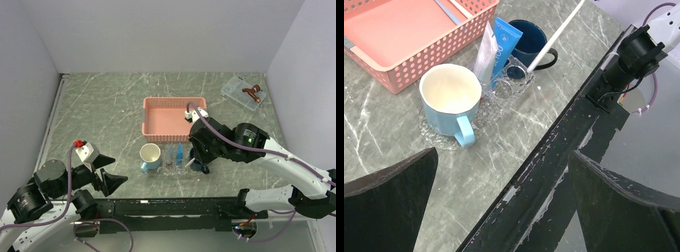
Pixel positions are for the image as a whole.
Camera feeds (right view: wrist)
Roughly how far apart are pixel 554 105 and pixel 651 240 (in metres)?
0.447

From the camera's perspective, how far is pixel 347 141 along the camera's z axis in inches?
13.95

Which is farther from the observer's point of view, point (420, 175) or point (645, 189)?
point (420, 175)

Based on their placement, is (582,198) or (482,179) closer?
(582,198)

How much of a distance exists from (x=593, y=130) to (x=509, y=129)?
0.188 metres

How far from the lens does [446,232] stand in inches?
13.27

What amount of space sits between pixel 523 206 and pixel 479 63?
0.807ft

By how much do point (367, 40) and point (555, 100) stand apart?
40.1cm

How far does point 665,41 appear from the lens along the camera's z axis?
42.3 centimetres

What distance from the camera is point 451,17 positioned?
0.519 meters

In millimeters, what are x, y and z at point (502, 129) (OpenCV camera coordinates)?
(-20, 7, 438)

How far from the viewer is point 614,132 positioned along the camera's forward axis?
0.507 meters

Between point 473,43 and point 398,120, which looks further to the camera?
point 473,43

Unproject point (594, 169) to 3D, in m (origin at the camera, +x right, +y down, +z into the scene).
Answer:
(0.038, 0.020, 0.104)

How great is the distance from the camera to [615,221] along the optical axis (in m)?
0.082

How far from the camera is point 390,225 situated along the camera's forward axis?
0.092 metres

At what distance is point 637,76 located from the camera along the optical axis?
48.5 cm
